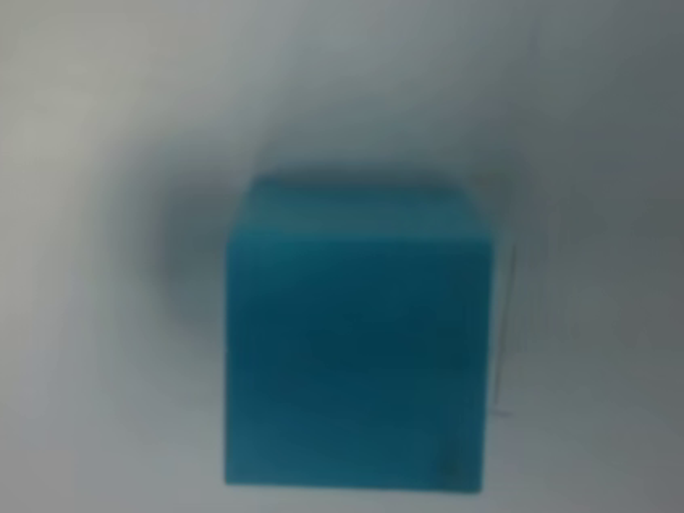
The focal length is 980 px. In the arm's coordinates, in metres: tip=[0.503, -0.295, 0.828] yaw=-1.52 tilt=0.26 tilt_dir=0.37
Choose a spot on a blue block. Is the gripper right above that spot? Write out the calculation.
Blue block: at (358, 282)
Spot straight below the gripper: (310, 381)
Gap right in the image ≈ 0.007 m
Gap up in the image ≈ 0.016 m
Image right, in the arm's axes = (cos(yaw), sin(yaw)) = (cos(-1.52), sin(-1.52)) = (0.051, -0.999)
Image up, in the arm's axes = (-sin(yaw), cos(yaw)) = (0.999, 0.051)
Move = gap right * image right + gap up * image up = 0.007 * (0.051, -0.999) + 0.016 * (0.999, 0.051) = (0.016, -0.006) m
New position = tip + move = (0.503, -0.295) + (0.016, -0.006) = (0.519, -0.301) m
Distance to move = sqrt(0.016^2 + (-0.006)^2) = 0.017 m
Lined up (within 0.02 m)? 0.017 < 0.02, so yes
